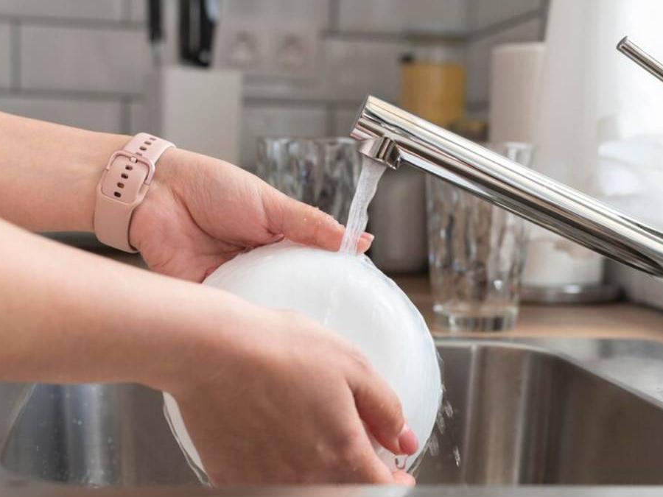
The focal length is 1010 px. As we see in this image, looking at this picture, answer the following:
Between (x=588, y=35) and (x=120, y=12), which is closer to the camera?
(x=588, y=35)

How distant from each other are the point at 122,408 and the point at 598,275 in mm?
644

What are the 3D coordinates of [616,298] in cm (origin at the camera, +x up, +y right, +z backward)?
(-6, 34, -120)

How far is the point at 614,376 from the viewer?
78 centimetres

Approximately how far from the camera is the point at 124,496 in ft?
1.53

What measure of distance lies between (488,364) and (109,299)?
0.51 m

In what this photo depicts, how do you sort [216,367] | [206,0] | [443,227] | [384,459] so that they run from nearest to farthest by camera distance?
[216,367] < [384,459] < [443,227] < [206,0]

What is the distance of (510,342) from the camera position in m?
0.88

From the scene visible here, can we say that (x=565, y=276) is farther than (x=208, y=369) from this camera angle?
Yes

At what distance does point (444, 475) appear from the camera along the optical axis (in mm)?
822

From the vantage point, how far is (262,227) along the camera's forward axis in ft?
2.31

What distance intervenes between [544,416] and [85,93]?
1.22 m

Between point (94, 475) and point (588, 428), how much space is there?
373 millimetres

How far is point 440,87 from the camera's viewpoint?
170 centimetres

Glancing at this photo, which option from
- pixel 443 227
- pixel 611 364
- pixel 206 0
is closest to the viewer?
pixel 611 364

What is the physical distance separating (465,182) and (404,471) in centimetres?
19

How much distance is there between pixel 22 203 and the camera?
765 mm

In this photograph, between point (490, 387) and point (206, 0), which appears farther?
point (206, 0)

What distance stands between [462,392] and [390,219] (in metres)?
0.56

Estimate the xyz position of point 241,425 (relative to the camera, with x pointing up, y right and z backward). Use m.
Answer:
(-0.08, -0.04, -0.47)

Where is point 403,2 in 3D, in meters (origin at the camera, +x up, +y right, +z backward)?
(0.45, 0.13, -1.85)

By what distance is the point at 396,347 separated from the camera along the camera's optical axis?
1.81ft

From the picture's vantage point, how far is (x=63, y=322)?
1.32 ft
